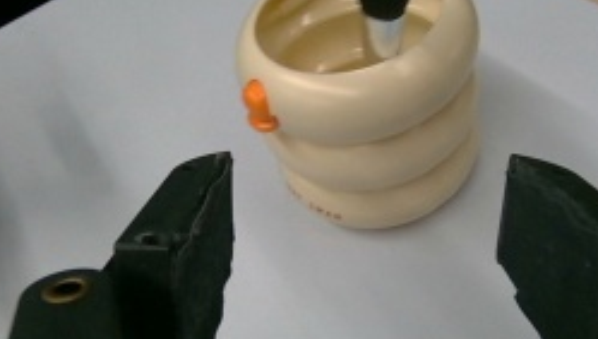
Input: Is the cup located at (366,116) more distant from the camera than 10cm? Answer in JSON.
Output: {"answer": true}
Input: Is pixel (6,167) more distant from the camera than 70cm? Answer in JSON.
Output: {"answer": false}
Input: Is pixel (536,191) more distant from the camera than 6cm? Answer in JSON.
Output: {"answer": true}
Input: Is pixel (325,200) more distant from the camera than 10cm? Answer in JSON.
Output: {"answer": true}
